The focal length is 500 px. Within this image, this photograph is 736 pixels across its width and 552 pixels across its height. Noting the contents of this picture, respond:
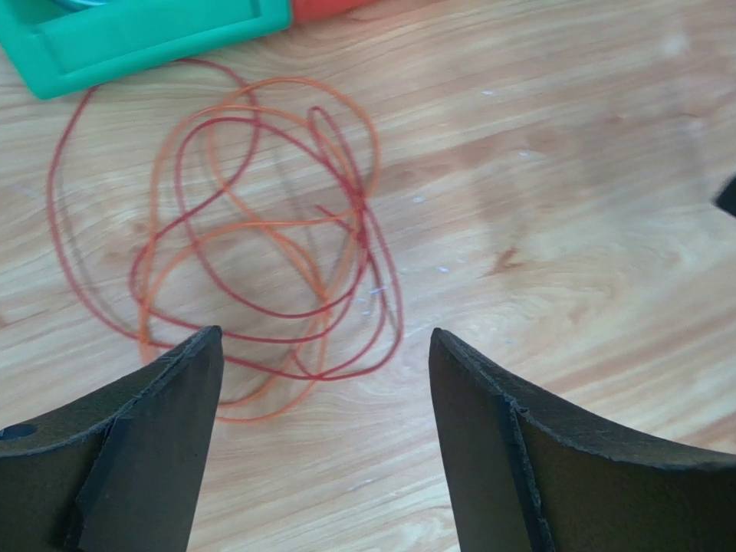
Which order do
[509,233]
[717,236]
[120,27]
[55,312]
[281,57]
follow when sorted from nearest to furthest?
[120,27] < [55,312] < [281,57] < [509,233] < [717,236]

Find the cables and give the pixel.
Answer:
(363, 236)

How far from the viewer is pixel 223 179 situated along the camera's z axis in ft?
0.817

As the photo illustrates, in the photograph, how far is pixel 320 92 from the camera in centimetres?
26.4

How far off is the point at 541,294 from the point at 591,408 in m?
0.072

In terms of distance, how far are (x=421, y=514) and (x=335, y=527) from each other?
0.154 ft

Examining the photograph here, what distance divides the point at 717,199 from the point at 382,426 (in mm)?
177

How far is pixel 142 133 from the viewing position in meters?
0.240

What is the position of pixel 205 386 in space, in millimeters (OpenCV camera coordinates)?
(-42, 28, 124)

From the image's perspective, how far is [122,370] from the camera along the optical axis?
0.765 feet

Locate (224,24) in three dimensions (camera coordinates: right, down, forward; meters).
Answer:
(-0.065, -0.113, 0.219)

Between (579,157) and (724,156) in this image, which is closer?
(579,157)

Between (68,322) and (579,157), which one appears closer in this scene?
(68,322)

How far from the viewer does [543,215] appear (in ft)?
0.961

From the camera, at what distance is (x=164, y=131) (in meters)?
0.243

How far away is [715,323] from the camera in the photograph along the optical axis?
1.044 feet

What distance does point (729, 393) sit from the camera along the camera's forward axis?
1.045 ft

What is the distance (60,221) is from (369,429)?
18.7 centimetres
